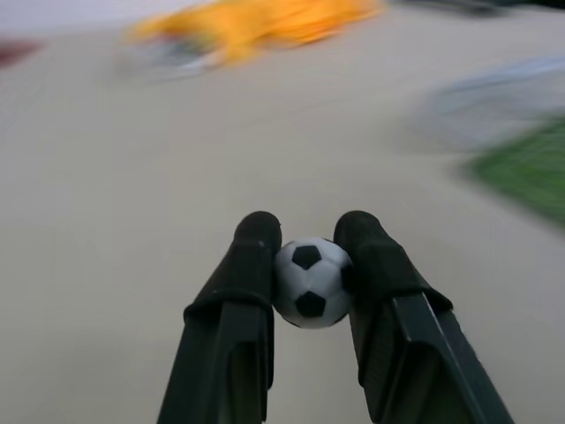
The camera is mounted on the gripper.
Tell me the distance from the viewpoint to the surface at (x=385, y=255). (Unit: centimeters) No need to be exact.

7 centimeters

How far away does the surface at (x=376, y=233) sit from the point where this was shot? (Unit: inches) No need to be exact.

3 inches

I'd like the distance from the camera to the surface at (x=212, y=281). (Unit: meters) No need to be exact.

0.07 meters

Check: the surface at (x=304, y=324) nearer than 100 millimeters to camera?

Yep

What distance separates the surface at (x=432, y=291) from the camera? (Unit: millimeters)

65 millimeters

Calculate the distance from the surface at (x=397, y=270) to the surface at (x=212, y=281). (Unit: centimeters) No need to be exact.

4 centimeters

